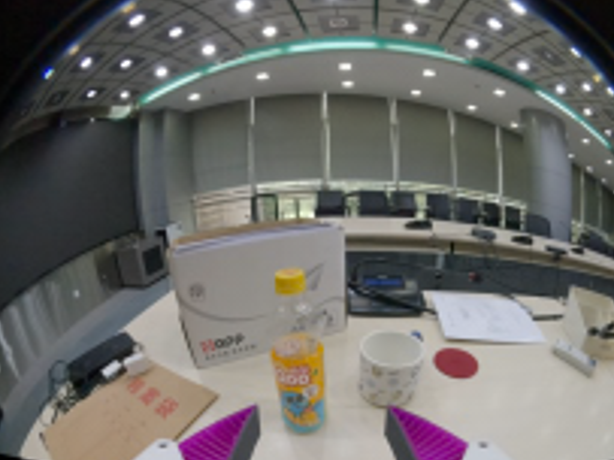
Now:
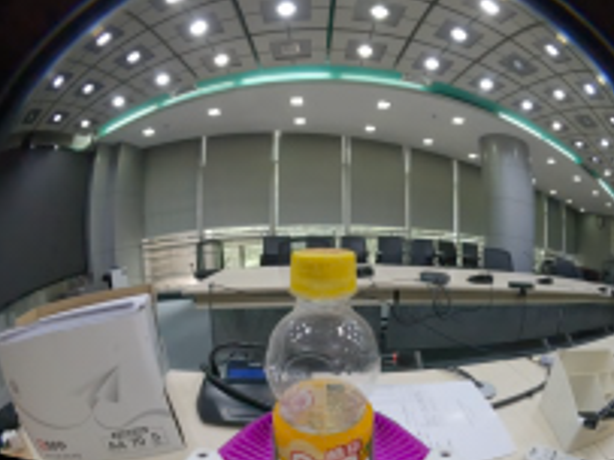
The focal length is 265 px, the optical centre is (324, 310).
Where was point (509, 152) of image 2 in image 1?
[548, 127]
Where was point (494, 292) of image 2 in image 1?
[533, 252]
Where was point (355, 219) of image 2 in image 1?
[404, 176]
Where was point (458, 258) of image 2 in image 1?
[501, 220]
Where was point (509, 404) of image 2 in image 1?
[542, 320]
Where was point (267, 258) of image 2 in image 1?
[321, 210]
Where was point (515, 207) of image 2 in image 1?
[554, 178]
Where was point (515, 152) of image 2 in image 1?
[553, 127]
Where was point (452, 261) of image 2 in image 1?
[495, 222]
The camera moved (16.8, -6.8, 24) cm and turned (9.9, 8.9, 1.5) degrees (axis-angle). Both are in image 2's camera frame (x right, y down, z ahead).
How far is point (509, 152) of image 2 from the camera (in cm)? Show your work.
Match in image 1: (548, 127)
Lens distortion: too large to triangulate
Depth by eye ≈ 289.2 cm
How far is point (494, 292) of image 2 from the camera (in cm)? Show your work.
Match in image 1: (533, 252)
Lens distortion: too large to triangulate
Depth by eye ≈ 152.4 cm
